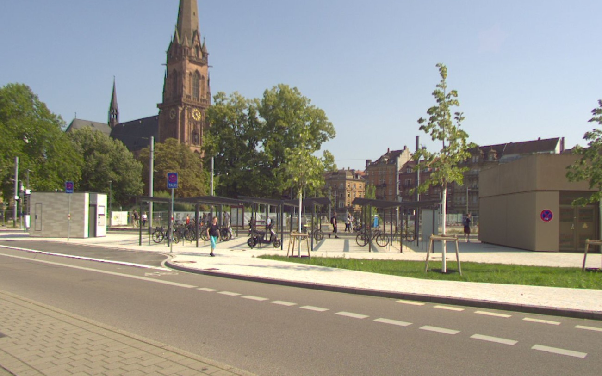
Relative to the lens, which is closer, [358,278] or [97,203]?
[358,278]

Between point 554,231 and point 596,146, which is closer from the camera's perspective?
point 596,146

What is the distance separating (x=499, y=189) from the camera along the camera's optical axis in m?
27.1

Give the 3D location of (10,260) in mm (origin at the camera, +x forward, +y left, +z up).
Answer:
(15331, 9846, -2379)

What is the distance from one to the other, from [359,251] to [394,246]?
4.88 metres

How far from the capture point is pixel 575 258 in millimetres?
19914

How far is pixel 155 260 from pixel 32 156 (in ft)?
210

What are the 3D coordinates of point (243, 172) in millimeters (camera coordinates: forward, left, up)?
(65326, 8148, 2175)

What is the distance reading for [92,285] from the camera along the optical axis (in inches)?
382

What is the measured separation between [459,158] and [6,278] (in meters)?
11.8

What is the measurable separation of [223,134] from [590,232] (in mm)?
53756

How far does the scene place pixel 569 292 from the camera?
32.2 ft

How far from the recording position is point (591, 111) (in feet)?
50.3

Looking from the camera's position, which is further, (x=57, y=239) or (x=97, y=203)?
(x=97, y=203)

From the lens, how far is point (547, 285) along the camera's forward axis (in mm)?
11075

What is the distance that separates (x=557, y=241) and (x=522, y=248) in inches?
81.7

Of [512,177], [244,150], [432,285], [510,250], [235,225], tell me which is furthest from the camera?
[244,150]

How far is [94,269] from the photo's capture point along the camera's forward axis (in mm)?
12971

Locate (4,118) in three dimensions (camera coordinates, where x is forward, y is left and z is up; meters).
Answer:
(68.39, 44.48, 10.07)

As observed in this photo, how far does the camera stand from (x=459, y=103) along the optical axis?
13.1 m

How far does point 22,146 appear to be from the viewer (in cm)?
6759

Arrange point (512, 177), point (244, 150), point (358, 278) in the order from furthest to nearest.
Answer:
point (244, 150)
point (512, 177)
point (358, 278)

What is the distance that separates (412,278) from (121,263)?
9132mm
